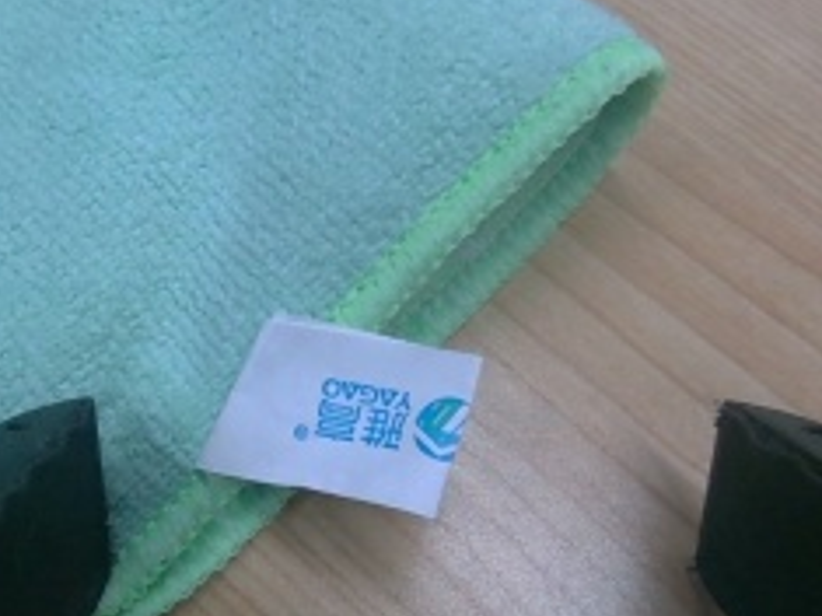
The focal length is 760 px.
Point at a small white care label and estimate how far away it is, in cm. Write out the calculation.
Position in the image: (341, 421)
Endpoints: (233, 390), (459, 436)
Span in pixels = sqrt((459 - 233)**2 + (436 - 390)**2) = 231 px
Actual span ~ 2.9 cm
Distance = focal length * actual span / span in pixels = 760 * 2.9 / 231 = 9.5 cm
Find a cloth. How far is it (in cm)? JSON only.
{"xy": [1, 187], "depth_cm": 10.2}
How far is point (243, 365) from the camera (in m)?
0.101
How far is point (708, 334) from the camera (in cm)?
11.6
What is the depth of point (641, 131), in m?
0.133
